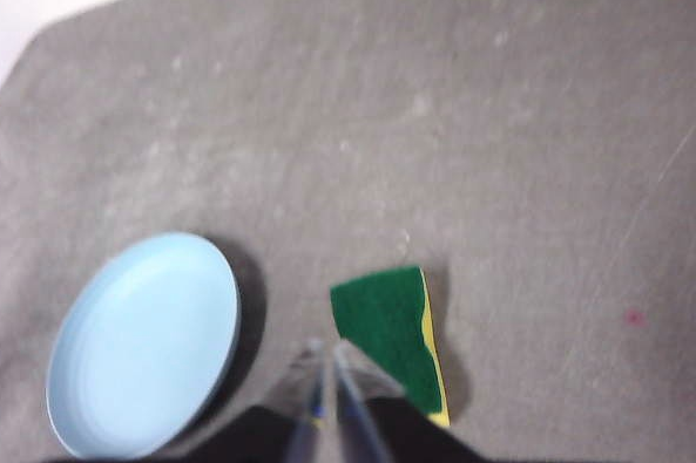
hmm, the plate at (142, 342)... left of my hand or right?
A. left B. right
A. left

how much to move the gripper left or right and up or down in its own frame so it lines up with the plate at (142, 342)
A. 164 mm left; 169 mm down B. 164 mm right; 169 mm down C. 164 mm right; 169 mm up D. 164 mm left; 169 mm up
A. 164 mm left; 169 mm down

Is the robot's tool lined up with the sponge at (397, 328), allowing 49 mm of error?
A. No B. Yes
A. No

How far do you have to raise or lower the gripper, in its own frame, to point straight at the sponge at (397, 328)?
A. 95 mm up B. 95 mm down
B. 95 mm down

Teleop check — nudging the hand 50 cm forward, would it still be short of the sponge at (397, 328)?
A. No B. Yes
A. No

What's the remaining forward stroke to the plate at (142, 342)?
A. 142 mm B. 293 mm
B. 293 mm

